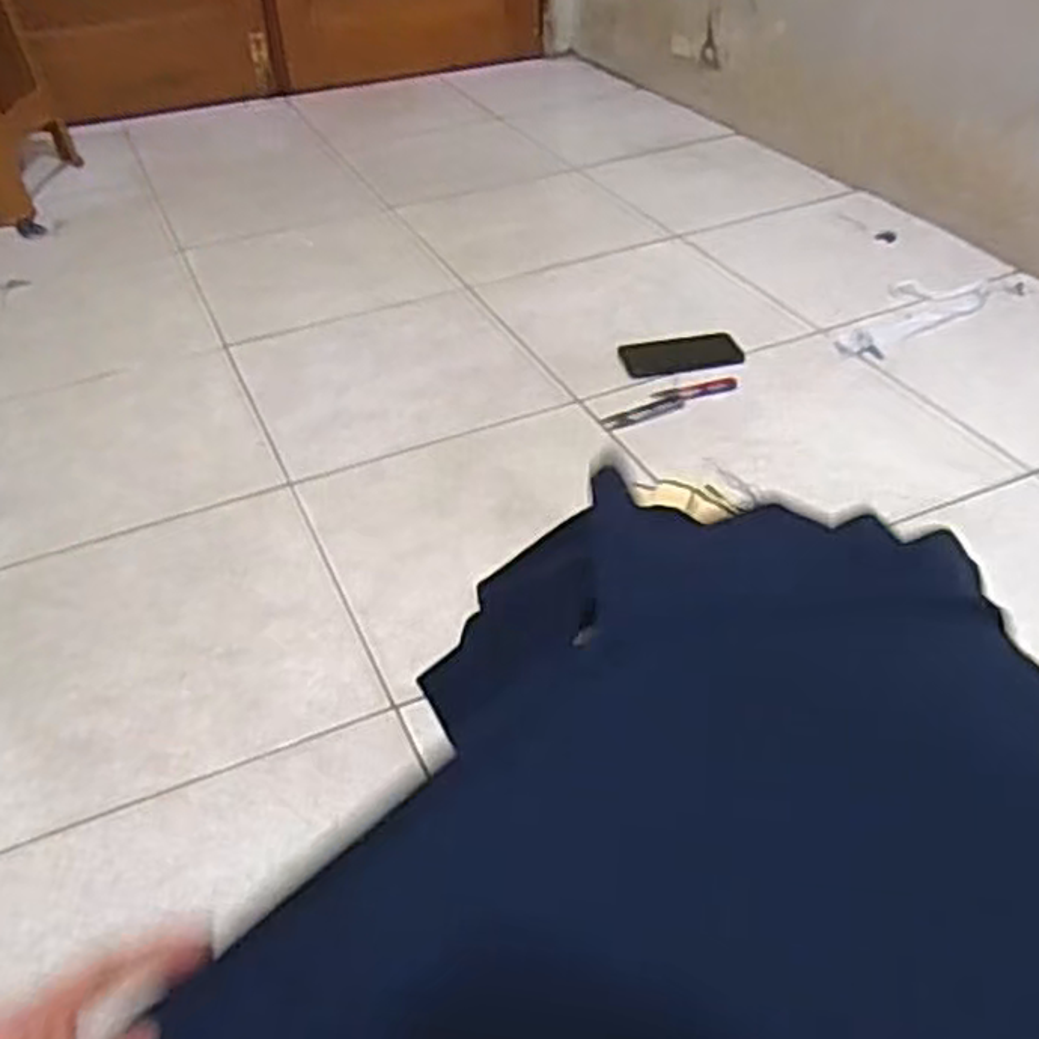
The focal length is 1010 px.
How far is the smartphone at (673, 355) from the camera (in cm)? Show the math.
Edges: (622, 363), (741, 347)
True size parallel to the image plane ≈ 16.8 cm
Size in the image = √((741 − 622)² + (363 − 347)²) = 120 px
Depth = focal length × true size / size in the image = 1010 × 16.8 / 120 = 141.4 cm
